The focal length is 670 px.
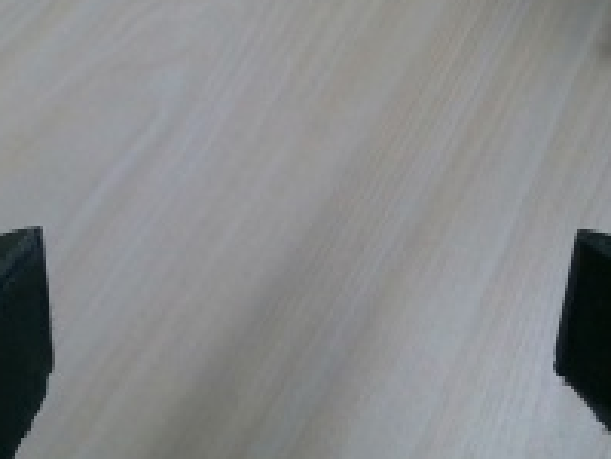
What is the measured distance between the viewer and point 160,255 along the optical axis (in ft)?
0.67

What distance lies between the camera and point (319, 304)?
20.7cm

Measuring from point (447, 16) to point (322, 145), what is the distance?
0.08m

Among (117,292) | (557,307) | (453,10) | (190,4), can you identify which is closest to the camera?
(117,292)

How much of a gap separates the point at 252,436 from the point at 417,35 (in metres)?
0.16

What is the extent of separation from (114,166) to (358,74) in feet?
0.32

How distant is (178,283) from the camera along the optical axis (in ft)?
0.66

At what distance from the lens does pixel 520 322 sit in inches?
8.55

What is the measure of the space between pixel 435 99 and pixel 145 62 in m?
0.11

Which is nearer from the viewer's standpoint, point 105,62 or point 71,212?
point 71,212

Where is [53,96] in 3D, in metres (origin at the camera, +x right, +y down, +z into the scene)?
(-0.087, -0.046, 0.220)

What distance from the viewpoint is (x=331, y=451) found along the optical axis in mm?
189

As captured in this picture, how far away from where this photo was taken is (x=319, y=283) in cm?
21.0

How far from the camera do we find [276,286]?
0.678 ft

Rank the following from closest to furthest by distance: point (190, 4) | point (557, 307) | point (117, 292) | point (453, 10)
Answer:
point (117, 292) → point (557, 307) → point (190, 4) → point (453, 10)

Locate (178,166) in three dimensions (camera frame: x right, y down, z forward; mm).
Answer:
(-42, -21, 218)

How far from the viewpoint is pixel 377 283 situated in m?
0.21

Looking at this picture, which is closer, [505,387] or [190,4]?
[505,387]

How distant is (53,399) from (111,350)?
0.02 m

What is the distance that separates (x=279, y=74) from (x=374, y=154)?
45mm

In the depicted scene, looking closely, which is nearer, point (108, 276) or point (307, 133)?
point (108, 276)

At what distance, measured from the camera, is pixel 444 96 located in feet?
0.82

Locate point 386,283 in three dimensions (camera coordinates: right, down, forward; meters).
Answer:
(0.025, 0.017, 0.214)
